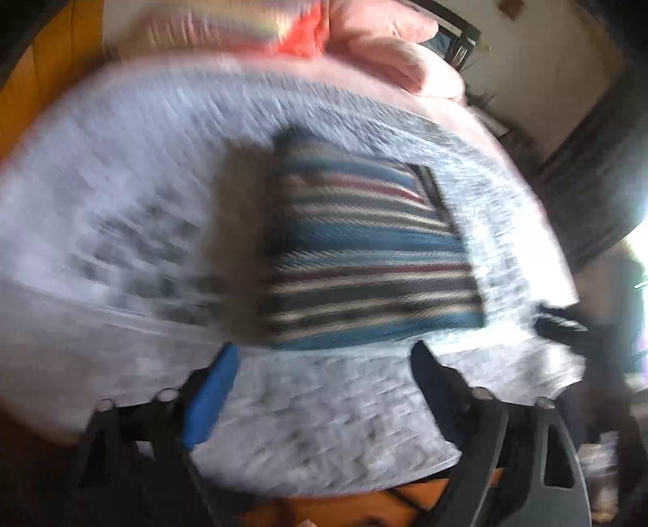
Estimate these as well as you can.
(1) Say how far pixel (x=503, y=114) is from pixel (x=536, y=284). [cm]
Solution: 220.8 centimetres.
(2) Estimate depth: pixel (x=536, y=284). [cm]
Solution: 41.7 centimetres.
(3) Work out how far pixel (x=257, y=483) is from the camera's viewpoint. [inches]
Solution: 5.9 inches.
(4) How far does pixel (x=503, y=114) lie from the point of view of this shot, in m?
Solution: 1.476 metres.
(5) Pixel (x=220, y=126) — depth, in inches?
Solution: 11.5 inches.
